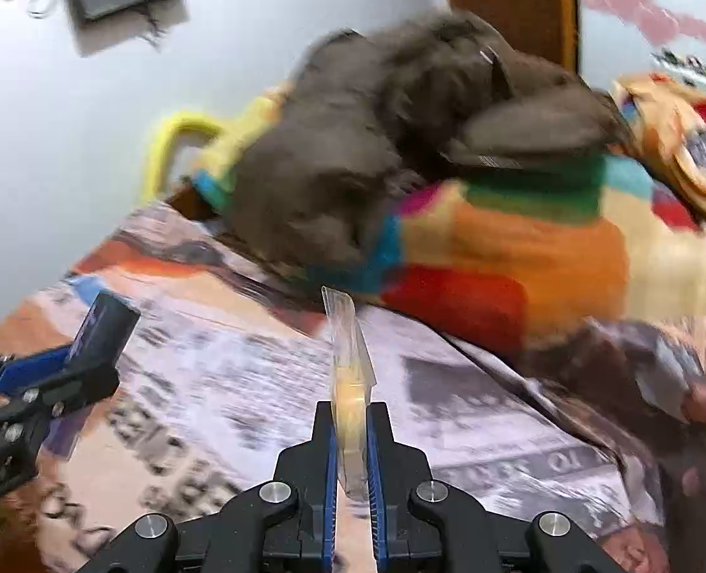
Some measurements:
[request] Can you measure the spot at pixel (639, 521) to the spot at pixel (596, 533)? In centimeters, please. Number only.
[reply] 6.4
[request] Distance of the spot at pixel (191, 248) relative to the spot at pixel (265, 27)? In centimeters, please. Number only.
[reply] 118.7
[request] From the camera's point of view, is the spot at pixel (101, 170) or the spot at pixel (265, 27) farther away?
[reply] spot at pixel (265, 27)
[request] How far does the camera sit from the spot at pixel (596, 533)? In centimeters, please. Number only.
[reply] 20.0
